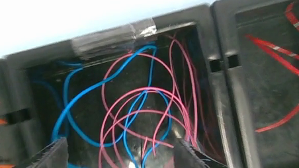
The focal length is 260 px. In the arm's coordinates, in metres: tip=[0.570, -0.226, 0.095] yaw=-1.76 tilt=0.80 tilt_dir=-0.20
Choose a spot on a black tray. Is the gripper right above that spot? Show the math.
Black tray: at (226, 103)
Spot straight below the gripper: (119, 126)
Error right in the picture ≈ 0.061 m
Error up in the picture ≈ 0.022 m
Picture right, in the arm's axes = (cos(yaw), sin(yaw)) = (cos(-1.76), sin(-1.76)) = (-0.188, -0.982)
Picture up, in the arm's axes = (-sin(yaw), cos(yaw)) = (0.982, -0.188)
Move = error right × picture right + error up × picture up = 0.061 × (-0.188, -0.982) + 0.022 × (0.982, -0.188) = (0.010, -0.064) m
New position = tip + move = (0.570, -0.226) + (0.010, -0.064) = (0.580, -0.290) m
Distance to move = √(0.010² + (-0.064)²) = 0.065 m
Lined up (within 0.02 m)? 0.065 ≥ 0.02, so no
